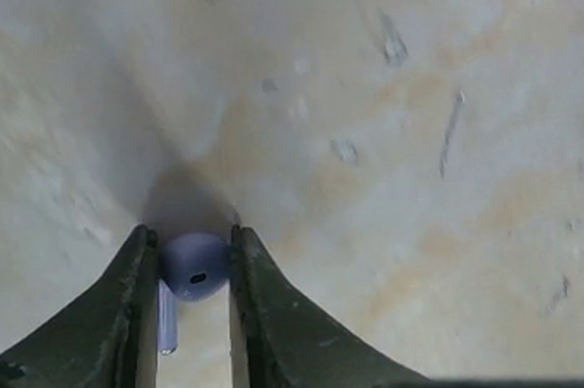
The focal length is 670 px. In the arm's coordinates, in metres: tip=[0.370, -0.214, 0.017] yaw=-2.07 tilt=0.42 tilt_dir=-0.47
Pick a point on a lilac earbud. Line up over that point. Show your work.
Lilac earbud: at (194, 262)
Where the gripper would land: (197, 245)
Error right in the picture ≈ -0.001 m
Error up in the picture ≈ 0.000 m
Picture right, in the arm's axes = (cos(yaw), sin(yaw)) = (cos(-2.07), sin(-2.07)) = (-0.479, -0.878)
Picture up, in the arm's axes = (-sin(yaw), cos(yaw)) = (0.878, -0.479)
Move = error right * picture right + error up * picture up = -0.001 * (-0.479, -0.878) + 0.000 * (0.878, -0.479) = (0.000, 0.001) m
Goal = tip + move = (0.370, -0.214) + (0.000, 0.001) = (0.370, -0.213) m
Length of the move = sqrt(0.000^2 + 0.001^2) = 0.001 m
Lined up before the move (within 0.02 m)? 0.001 < 0.02, so yes
